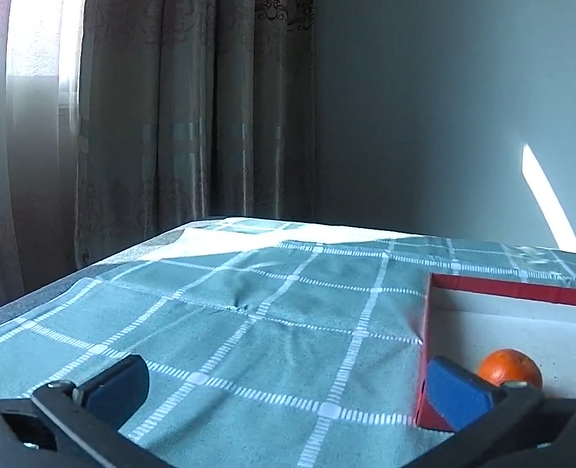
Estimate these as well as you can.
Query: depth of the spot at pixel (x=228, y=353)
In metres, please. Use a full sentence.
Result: The depth of the spot at pixel (x=228, y=353) is 0.299 metres.
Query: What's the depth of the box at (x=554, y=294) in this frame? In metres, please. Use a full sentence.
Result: Seen from the camera, the box at (x=554, y=294) lies at a depth of 0.343 metres.
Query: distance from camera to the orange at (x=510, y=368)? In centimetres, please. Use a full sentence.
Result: The orange at (x=510, y=368) is at a depth of 21.6 centimetres.
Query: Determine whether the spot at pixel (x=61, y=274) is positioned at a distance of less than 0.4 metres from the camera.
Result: no
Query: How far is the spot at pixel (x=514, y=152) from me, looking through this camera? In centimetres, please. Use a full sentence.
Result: From the lens, the spot at pixel (x=514, y=152) is about 104.7 centimetres away.
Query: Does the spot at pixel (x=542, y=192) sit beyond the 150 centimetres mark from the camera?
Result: no
